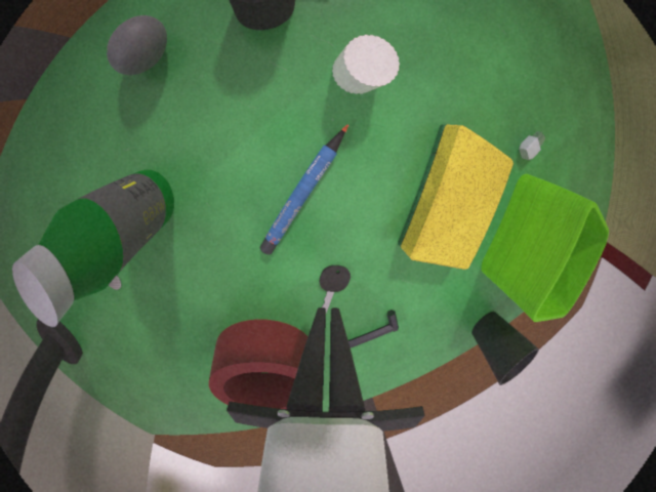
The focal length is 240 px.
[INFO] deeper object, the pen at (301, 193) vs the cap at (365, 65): pen
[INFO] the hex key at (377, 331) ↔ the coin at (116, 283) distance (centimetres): 26.2
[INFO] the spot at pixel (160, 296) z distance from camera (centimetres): 17.4
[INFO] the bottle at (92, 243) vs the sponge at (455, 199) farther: sponge
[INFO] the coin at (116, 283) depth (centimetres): 15.8
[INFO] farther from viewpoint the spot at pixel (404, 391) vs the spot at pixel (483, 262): spot at pixel (404, 391)
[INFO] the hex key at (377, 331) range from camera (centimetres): 22.9
